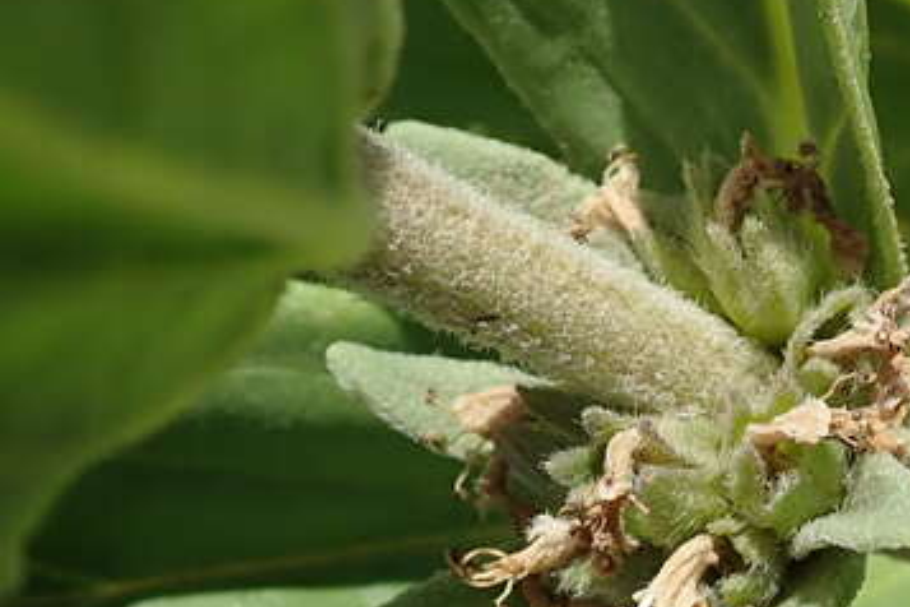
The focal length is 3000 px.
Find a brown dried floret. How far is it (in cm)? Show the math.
Pixel: (794, 197)
Edge pixels: (735, 164), (867, 246)
Apparent size = √((867 - 735)² + (246 - 164)²) = 155 px
Physical size ≈ 1.2 cm
Depth = focal length × physical size / apparent size = 3000 × 1.2 / 155 = 23.2 cm
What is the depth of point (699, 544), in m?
0.22
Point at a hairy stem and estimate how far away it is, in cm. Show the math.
Pixel: (539, 292)
Edge pixels: (375, 205), (758, 383)
Apparent size = √((758 - 375)² + (383 - 205)²) = 422 px
Physical size ≈ 2.9 cm
Depth = focal length × physical size / apparent size = 3000 × 2.9 / 422 = 20.6 cm
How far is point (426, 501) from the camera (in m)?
0.28
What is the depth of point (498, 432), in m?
0.23
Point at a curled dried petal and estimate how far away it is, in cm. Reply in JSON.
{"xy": [671, 590], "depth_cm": 21.7}
